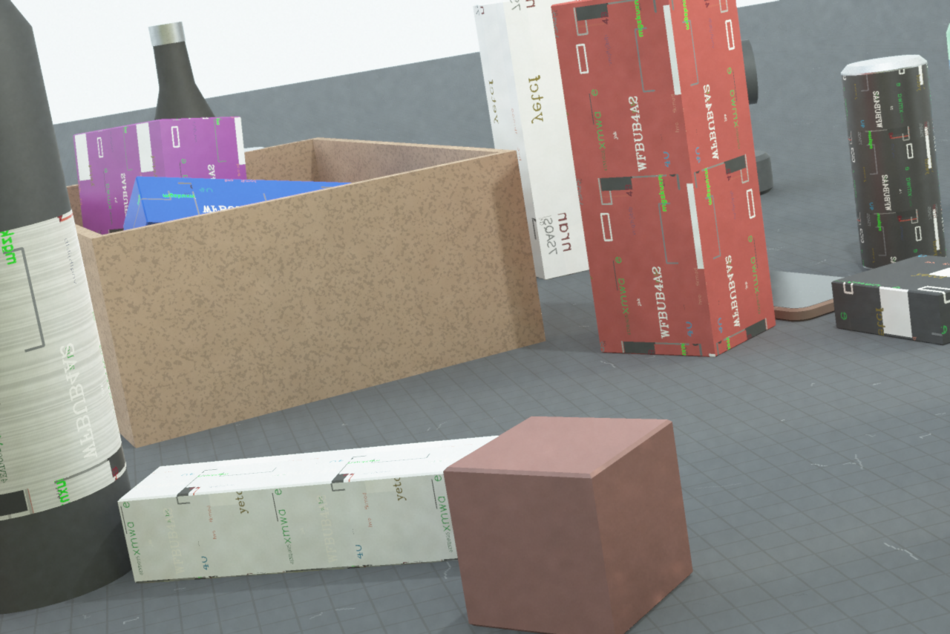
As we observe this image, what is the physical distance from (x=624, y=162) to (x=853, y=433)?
0.24 m

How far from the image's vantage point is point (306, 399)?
0.92 meters

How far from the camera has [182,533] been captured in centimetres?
64.6

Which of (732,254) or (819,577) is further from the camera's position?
(732,254)

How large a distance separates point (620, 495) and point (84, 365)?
0.25m

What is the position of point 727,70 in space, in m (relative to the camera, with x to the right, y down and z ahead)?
(0.141, -0.138, 0.873)

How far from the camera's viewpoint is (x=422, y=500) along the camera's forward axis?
619 mm

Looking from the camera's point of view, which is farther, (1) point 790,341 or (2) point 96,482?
(1) point 790,341

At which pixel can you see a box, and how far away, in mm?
(897,300), 839 mm

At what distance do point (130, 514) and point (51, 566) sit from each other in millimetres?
38

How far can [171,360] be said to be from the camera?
87.9cm

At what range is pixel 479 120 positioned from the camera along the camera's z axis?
2655 millimetres

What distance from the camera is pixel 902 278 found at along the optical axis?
859 mm

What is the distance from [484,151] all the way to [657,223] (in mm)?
151

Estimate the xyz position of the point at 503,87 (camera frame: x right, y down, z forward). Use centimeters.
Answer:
(2.1, -17.1, 116.3)

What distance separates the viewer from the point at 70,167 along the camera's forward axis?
3120mm

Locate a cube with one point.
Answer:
[569, 525]

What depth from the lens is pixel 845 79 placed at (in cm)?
98.7

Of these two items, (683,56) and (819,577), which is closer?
(819,577)
